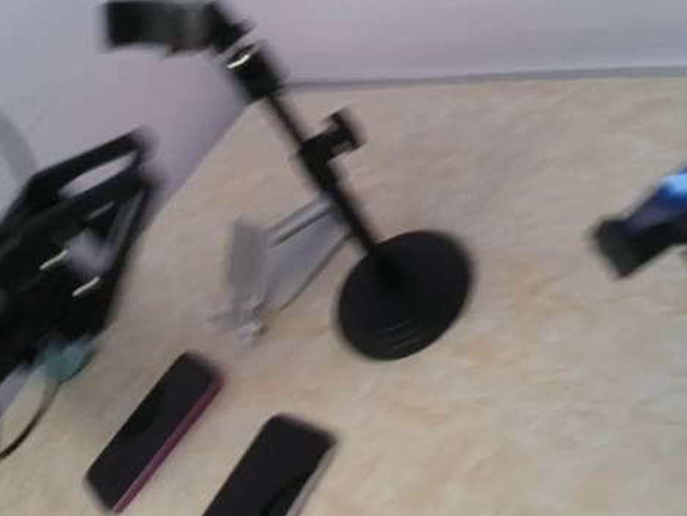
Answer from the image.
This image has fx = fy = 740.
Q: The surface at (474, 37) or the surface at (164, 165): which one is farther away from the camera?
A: surface at (164, 165)
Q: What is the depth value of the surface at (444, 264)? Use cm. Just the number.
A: 53.7
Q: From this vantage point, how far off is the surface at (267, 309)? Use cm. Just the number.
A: 64.2
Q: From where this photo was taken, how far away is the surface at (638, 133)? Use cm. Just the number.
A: 53.5
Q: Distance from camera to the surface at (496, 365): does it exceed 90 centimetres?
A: No.
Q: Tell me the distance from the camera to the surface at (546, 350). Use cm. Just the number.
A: 45.6
